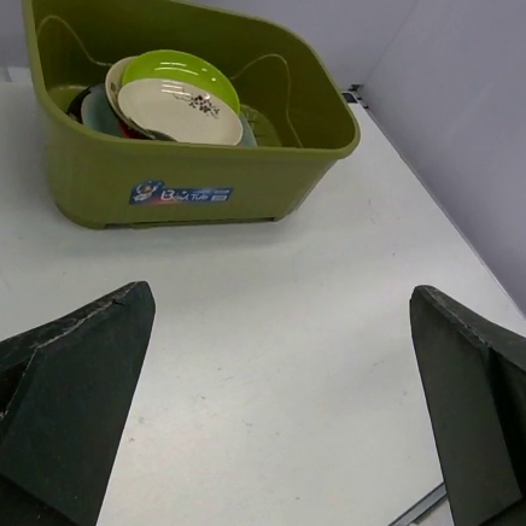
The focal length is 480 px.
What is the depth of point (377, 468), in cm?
53.4
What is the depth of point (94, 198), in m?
0.51
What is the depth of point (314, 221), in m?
0.73
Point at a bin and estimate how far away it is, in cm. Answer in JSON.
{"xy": [107, 181], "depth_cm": 48.4}
